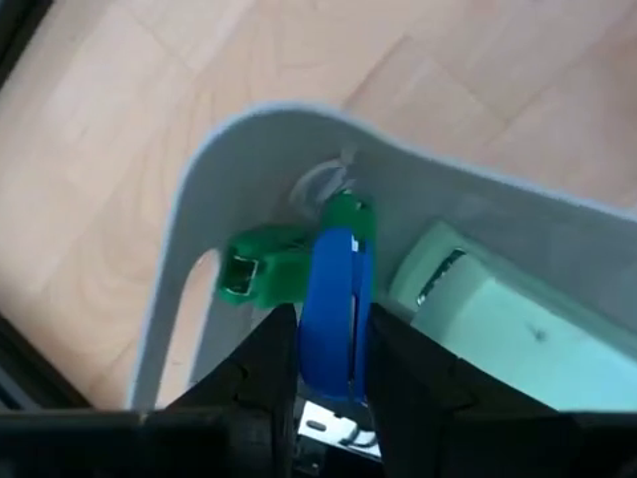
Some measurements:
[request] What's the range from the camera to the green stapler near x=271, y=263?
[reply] 11.2 centimeters
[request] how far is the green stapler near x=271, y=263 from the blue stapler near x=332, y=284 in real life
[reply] 2.1 centimeters
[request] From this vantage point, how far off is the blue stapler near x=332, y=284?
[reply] 9.9 centimeters
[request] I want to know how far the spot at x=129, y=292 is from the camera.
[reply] 17.8 centimeters
